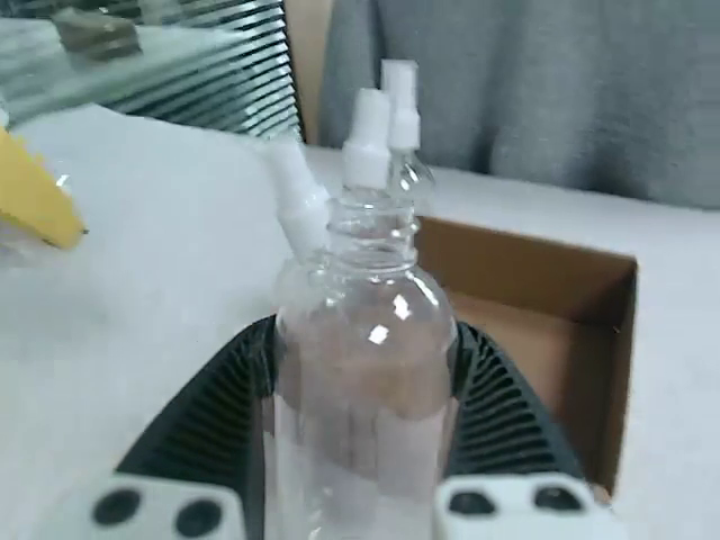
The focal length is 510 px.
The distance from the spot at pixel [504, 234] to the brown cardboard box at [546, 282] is 3.7 centimeters.
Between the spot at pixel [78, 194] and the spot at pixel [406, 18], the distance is 37.6 centimeters.
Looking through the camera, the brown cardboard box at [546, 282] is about 29.3 centimeters away.
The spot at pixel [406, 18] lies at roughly 43.5 centimeters from the camera.
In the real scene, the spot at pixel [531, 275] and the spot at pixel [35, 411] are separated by 29.5 centimeters, point to point.
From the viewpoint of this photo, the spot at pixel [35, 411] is 28.9 centimeters away.
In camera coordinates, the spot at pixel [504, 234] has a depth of 29.2 centimeters.
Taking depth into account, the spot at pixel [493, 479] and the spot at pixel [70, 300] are 38.2 centimeters apart.
